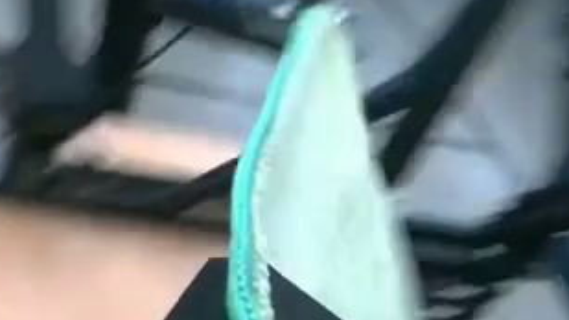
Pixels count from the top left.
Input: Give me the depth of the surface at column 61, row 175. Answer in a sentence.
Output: Along the camera's viewing axis, the surface at column 61, row 175 is 24.2 in out.
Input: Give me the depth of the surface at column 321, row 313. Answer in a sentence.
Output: Along the camera's viewing axis, the surface at column 321, row 313 is 3.2 in out.
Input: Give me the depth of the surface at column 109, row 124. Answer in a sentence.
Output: Along the camera's viewing axis, the surface at column 109, row 124 is 28.9 in out.
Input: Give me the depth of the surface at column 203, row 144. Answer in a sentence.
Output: Along the camera's viewing axis, the surface at column 203, row 144 is 30.5 in out.
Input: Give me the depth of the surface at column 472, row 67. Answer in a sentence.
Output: Along the camera's viewing axis, the surface at column 472, row 67 is 21.9 in out.
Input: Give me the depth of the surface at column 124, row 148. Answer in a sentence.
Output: Along the camera's viewing axis, the surface at column 124, row 148 is 28.0 in out.
